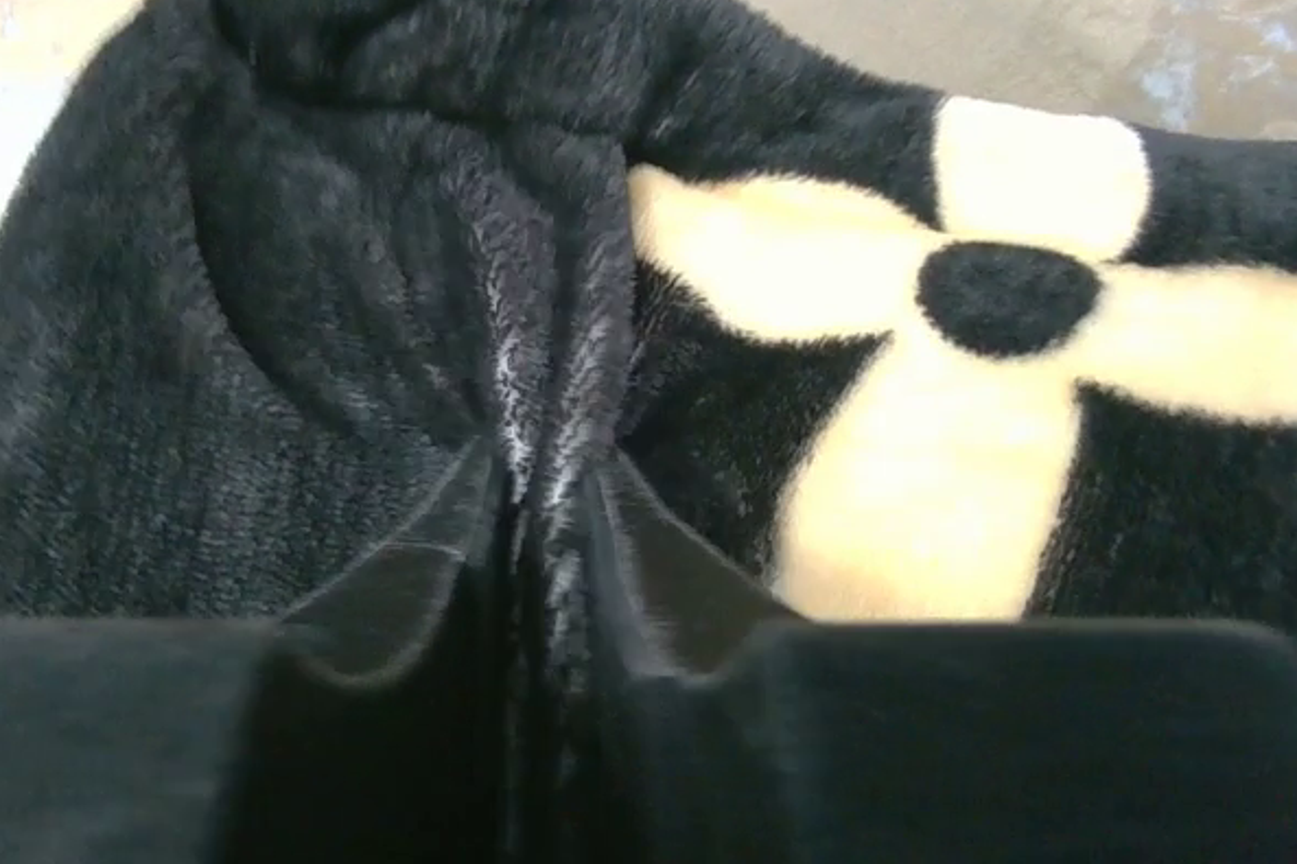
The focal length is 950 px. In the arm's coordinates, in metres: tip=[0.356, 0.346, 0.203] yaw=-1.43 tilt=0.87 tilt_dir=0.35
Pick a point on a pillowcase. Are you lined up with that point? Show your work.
Pillowcase: pixel (355, 252)
Where the gripper would land if it went straight down: (678, 373)
Gap right in the image ≈ -0.034 m
Gap up in the image ≈ 0.032 m
Image right, in the arm's axes = (cos(yaw), sin(yaw)) = (cos(-1.43), sin(-1.43)) = (0.140, -0.990)
Image up, in the arm's axes = (-sin(yaw), cos(yaw)) = (0.990, 0.140)
Move = gap right × image right + gap up × image up = -0.034 × (0.140, -0.990) + 0.032 × (0.990, 0.140) = (0.027, 0.038) m
New position = tip + move = (0.356, 0.346) + (0.027, 0.038) = (0.383, 0.384) m
Length of the move = √(0.027² + 0.038²) = 0.047 m
Lined up (within 0.02 m)? 0.047 ≥ 0.02, so no
